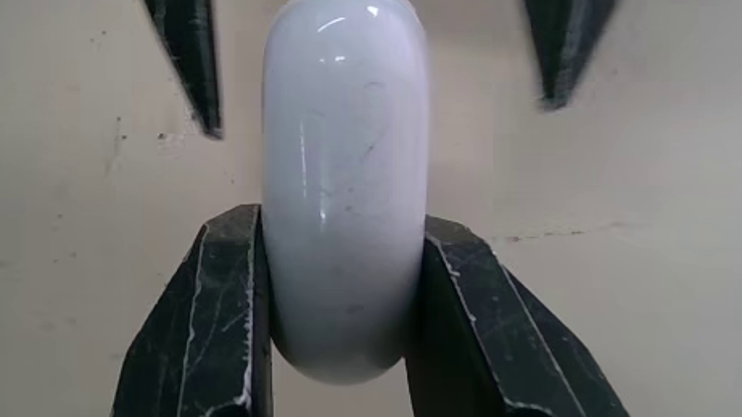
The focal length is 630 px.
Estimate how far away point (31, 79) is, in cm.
14.4
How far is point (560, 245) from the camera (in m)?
0.142
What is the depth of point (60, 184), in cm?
13.9
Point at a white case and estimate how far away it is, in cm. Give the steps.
Location: (342, 142)
Edge pixels: (263, 180), (427, 180)
Apparent size = 427 − 263 = 164 px
Real size ≈ 2.0 cm
Depth = focal length × real size / apparent size = 630 × 2.0 / 164 = 7.7 cm
